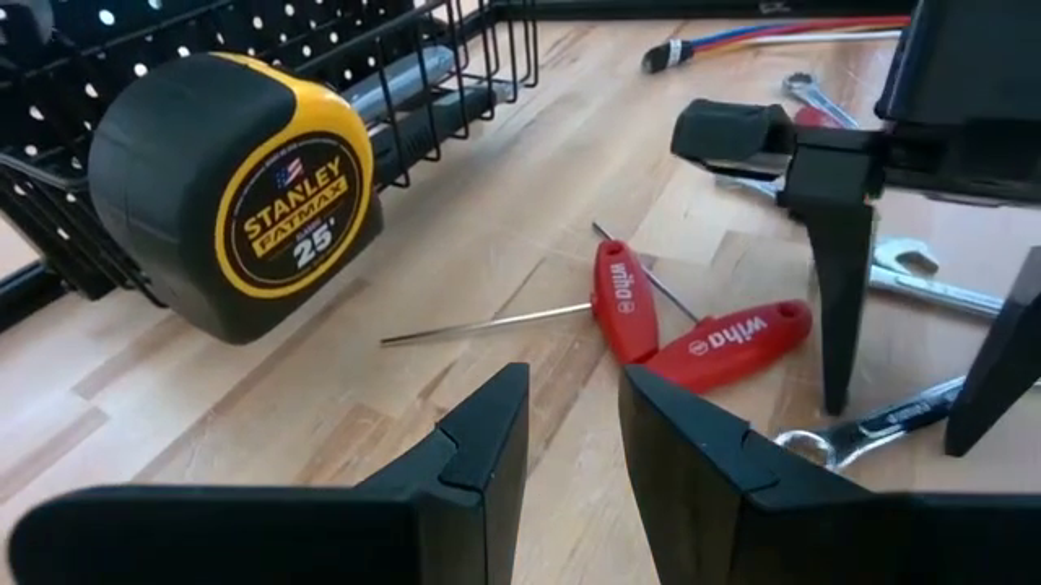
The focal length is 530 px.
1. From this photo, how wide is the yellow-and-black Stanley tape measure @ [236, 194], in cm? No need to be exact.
8 cm
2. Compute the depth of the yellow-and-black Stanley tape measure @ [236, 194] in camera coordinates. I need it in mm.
151 mm
